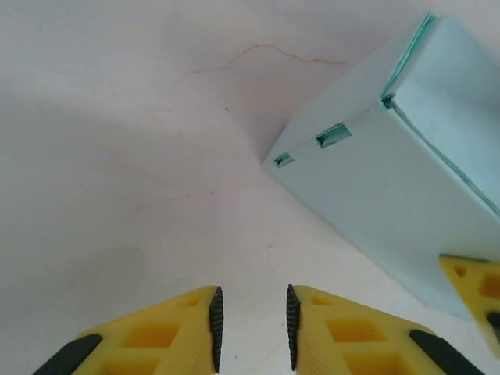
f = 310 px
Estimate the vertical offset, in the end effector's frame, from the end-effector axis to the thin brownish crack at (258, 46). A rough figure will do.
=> up 0.07 meters
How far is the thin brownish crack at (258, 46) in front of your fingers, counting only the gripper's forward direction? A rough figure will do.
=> 0.15 meters
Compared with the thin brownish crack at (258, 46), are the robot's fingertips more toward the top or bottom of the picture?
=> bottom
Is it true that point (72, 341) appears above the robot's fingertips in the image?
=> no
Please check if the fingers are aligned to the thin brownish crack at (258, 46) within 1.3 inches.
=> no
